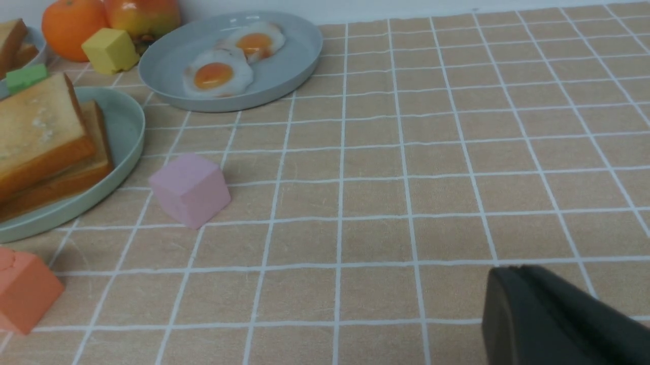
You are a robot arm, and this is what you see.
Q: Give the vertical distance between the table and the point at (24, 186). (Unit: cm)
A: 3.0
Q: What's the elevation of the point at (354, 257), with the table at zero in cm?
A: 0.0
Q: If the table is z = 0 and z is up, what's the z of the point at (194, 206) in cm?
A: 1.9
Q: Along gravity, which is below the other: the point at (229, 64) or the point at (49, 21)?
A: point at (229, 64)
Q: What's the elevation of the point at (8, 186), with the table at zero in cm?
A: 3.5
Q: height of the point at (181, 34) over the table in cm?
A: 2.3
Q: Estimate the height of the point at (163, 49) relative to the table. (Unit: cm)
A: 2.0
